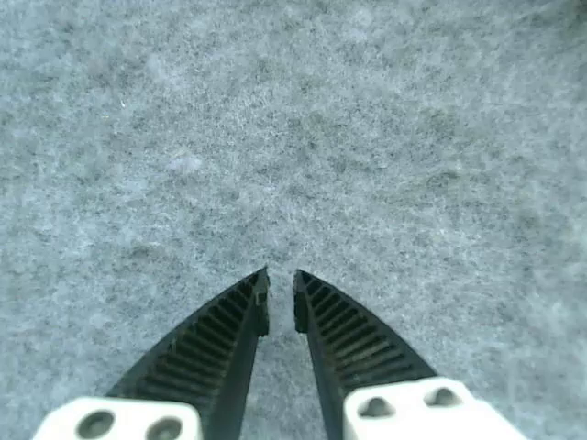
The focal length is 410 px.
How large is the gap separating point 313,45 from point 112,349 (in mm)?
120

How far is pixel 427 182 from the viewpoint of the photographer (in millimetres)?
132

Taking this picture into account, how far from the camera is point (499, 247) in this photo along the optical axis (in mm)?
129

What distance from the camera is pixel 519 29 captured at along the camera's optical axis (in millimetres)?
132

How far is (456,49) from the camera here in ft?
0.438

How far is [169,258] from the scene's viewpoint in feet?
0.450

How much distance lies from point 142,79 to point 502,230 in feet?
0.418

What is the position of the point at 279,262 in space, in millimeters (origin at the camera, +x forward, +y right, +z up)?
(135, -5, -14)

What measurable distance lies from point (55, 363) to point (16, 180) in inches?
2.51

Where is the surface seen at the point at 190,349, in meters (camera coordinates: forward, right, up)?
(0.092, -0.023, -0.029)

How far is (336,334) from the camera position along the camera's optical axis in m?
0.097

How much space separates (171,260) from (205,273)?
0.012m

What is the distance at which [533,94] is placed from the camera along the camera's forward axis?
131 mm

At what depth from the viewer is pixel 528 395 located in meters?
0.126

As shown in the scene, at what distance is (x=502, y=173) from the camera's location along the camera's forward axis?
0.130 m

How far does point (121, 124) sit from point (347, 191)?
0.079m

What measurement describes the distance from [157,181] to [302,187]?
0.160ft

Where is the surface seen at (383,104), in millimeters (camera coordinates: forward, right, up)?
(134, 29, 37)
